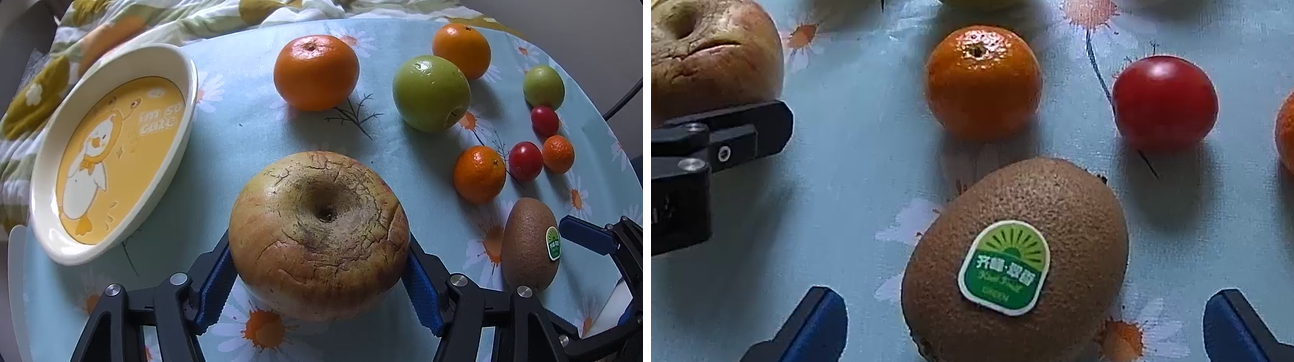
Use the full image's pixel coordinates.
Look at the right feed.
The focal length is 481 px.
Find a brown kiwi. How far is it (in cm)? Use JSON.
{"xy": [1014, 273], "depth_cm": 10.2}
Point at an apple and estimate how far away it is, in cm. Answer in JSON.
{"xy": [697, 55], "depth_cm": 12.5}
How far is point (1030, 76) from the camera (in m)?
0.14
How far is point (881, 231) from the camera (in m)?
0.15
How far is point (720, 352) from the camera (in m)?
0.13
